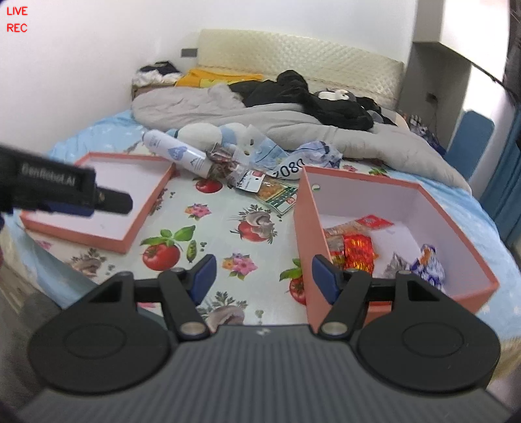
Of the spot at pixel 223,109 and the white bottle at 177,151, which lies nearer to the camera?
white bottle at 177,151
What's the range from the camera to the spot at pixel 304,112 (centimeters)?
103.8
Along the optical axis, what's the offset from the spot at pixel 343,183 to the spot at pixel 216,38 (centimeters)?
125.0
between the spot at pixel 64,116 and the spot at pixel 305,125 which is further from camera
spot at pixel 64,116
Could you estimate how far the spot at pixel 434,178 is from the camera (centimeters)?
79.2
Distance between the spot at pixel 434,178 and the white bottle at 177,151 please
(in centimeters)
93.1
